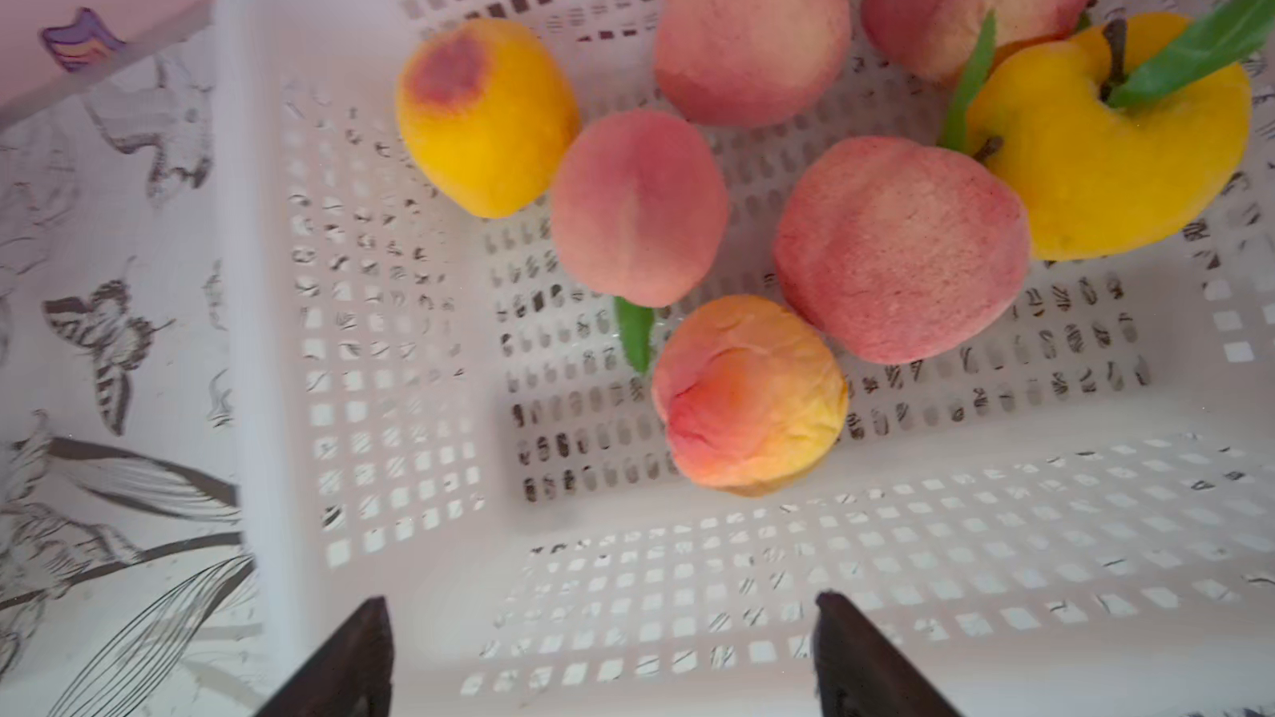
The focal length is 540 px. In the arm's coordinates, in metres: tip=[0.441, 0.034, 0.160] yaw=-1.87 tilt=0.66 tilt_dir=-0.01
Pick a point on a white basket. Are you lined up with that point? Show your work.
White basket: at (675, 684)
Spot straight below the gripper: (675, 504)
Error right in the image ≈ 0.008 m
Error up in the image ≈ -0.028 m
Image right, in the arm's axes = (cos(yaw), sin(yaw)) = (cos(-1.87), sin(-1.87)) = (-0.295, -0.956)
Image up, in the arm's axes = (-sin(yaw), cos(yaw)) = (0.956, -0.295)
Move = error right × image right + error up × image up = 0.008 × (-0.295, -0.956) + (-0.028) × (0.956, -0.295) = (-0.029, 0.001) m
New position = tip + move = (0.441, 0.034) + (-0.029, 0.001) = (0.412, 0.035) m
Distance to move = √((-0.029)² + 0.001²) = 0.029 m
Lined up (within 0.02 m)? 0.029 ≥ 0.02, so no
